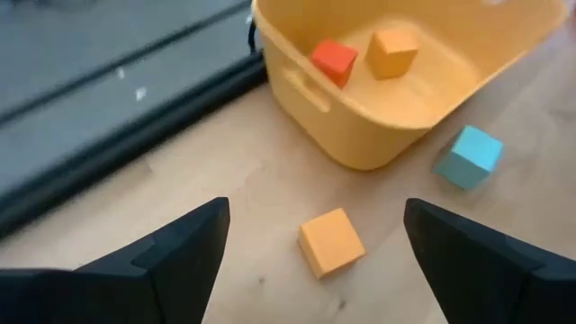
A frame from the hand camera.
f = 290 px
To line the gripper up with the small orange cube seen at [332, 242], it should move 0.014 m right and 0.043 m down.
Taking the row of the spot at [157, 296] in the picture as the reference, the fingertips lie above it.
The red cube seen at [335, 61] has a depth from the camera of 0.231 m.
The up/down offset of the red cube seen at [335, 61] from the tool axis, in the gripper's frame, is 0.054 m up.
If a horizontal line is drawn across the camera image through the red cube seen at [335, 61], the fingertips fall below it.
